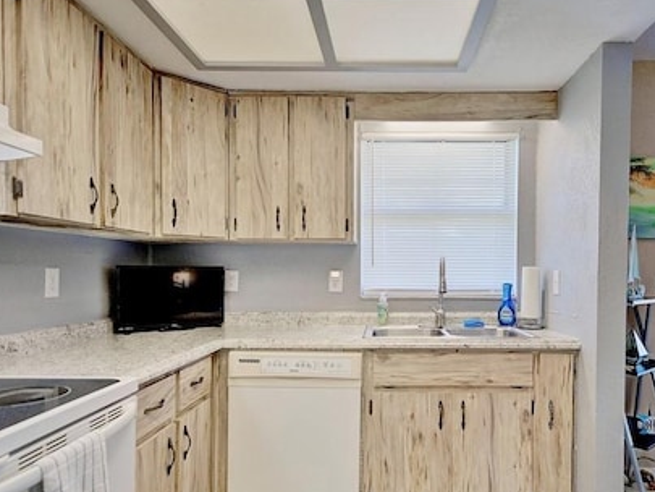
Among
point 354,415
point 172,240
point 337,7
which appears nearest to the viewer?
point 337,7

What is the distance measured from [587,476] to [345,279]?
169 cm

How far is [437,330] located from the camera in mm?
2574

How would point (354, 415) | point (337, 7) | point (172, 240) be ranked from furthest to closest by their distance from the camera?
point (172, 240), point (354, 415), point (337, 7)

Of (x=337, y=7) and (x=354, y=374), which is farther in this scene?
(x=354, y=374)

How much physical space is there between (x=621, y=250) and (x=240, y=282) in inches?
83.9

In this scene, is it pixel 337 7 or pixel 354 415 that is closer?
pixel 337 7

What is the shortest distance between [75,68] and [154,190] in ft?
2.27

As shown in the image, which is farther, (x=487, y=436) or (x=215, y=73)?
(x=215, y=73)

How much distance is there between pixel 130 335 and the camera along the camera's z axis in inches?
99.3

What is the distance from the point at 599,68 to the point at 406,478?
209 cm

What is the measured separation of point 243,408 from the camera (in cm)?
226

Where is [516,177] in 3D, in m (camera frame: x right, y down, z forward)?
(1.19, -0.43, 2.79)

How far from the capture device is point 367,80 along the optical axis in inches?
97.5

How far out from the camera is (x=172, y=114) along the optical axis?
2582 mm

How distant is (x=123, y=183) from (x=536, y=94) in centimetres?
211

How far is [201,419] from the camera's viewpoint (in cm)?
213

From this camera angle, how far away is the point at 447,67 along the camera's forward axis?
2.26 meters

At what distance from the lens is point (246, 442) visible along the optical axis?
225 centimetres

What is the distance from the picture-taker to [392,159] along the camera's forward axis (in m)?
2.96

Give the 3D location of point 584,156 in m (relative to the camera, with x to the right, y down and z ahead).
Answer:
(1.23, -0.43, 2.08)

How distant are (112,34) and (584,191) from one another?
7.16ft

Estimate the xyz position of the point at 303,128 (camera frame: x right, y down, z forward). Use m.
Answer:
(-0.11, -0.64, 2.69)
